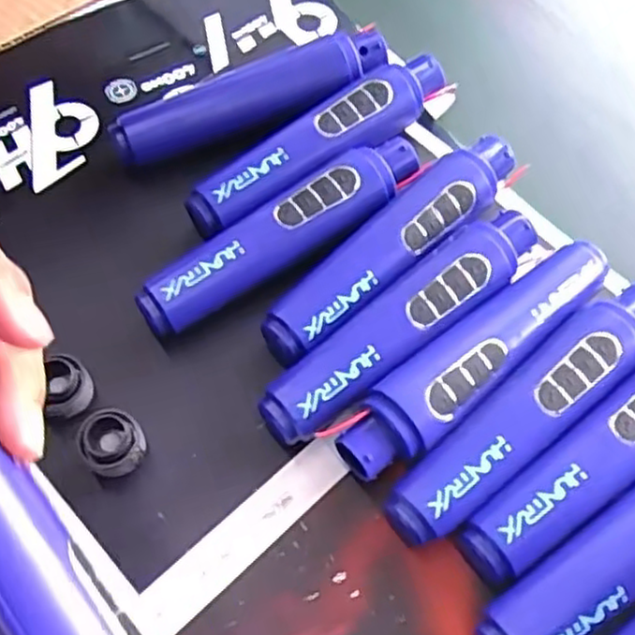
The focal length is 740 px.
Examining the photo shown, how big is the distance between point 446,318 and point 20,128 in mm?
295

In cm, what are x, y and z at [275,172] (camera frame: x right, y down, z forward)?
(-2.3, -8.1, 41.4)

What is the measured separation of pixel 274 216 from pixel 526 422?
16.5 centimetres

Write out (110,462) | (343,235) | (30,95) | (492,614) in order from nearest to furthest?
1. (492,614)
2. (110,462)
3. (343,235)
4. (30,95)

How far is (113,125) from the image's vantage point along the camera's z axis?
0.43 m

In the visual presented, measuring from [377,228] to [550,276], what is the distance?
9.3 centimetres

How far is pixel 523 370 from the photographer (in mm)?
360

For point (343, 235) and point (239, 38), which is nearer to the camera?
point (343, 235)

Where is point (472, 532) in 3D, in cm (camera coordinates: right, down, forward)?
(6.9, 9.6, 32.9)

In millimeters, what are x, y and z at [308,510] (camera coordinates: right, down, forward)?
(-4, 94, 359)

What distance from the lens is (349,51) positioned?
44.2 cm

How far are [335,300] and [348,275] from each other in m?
0.01

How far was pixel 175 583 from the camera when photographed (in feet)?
1.11

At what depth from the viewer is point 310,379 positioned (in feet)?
1.17

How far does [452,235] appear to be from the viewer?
392mm

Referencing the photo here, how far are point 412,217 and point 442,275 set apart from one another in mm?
39

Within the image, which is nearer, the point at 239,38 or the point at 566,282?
the point at 566,282

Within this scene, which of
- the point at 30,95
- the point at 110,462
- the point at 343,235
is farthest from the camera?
the point at 30,95

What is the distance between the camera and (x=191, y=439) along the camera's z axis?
14.86 inches

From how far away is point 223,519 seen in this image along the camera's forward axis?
353 mm

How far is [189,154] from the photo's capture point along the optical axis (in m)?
0.44

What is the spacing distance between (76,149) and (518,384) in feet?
0.99

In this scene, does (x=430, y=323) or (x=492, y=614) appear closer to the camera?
(x=492, y=614)
